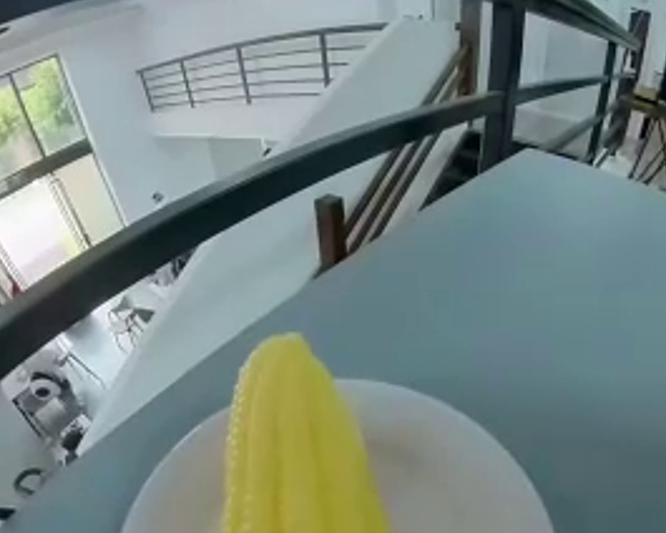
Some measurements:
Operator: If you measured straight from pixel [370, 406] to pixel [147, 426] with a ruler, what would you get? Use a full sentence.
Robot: A straight line from pixel [370, 406] to pixel [147, 426] would be 123 mm long.
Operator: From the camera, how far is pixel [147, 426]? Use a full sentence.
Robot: Pixel [147, 426] sits 181 mm from the camera.
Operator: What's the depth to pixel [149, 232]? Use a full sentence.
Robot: Looking through the camera, pixel [149, 232] is about 267 mm away.
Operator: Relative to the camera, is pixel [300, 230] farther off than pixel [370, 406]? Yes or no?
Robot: yes
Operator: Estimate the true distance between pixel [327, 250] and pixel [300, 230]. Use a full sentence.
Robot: The distance of pixel [327, 250] from pixel [300, 230] is about 245 mm.
